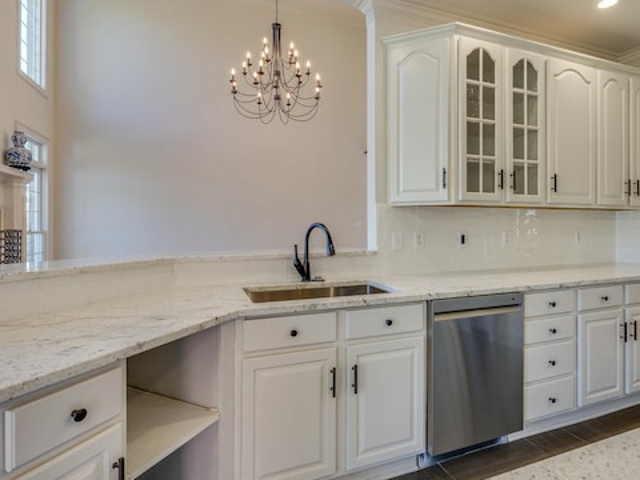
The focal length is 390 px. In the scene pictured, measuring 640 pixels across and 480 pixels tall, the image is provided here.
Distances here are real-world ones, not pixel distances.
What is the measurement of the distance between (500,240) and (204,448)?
236 cm

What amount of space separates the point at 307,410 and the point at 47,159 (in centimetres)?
418

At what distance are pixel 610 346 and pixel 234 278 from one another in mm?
2353

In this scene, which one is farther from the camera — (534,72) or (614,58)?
(614,58)

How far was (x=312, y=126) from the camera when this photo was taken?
507cm

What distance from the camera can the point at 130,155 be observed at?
4.43 m

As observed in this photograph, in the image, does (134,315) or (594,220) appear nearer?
(134,315)

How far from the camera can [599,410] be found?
8.09 ft

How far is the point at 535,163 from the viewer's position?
250cm

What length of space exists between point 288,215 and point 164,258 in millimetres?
2979

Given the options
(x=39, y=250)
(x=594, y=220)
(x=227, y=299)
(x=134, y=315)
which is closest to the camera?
(x=134, y=315)

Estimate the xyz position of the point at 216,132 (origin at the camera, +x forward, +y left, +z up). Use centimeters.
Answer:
(467, 122, 129)

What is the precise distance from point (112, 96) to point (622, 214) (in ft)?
17.2

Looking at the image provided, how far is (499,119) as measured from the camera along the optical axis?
2.38m

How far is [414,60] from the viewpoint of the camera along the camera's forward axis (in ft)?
7.72

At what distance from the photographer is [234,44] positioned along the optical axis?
4687mm

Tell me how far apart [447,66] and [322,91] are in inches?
123

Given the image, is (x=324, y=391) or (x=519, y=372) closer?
(x=324, y=391)

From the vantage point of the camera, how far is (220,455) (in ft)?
5.21

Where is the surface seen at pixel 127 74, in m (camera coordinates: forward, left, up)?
(4.39, 2.14, 1.86)

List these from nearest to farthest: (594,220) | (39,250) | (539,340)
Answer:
(539,340) → (594,220) → (39,250)

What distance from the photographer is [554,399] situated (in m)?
2.23

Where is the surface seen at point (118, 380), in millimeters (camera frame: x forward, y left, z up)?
(1146, 571, -398)
